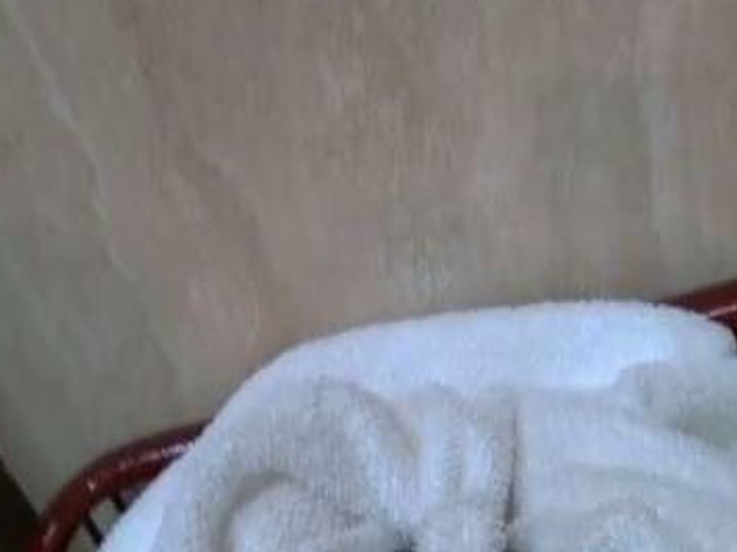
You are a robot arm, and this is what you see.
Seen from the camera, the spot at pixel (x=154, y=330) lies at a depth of 31 cm.
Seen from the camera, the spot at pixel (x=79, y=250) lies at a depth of 29 cm.
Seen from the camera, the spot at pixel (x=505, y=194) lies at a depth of 27 cm.
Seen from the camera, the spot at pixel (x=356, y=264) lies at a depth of 28 cm.
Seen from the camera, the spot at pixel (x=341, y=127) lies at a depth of 26 cm.
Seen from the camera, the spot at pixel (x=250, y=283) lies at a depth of 29 cm.
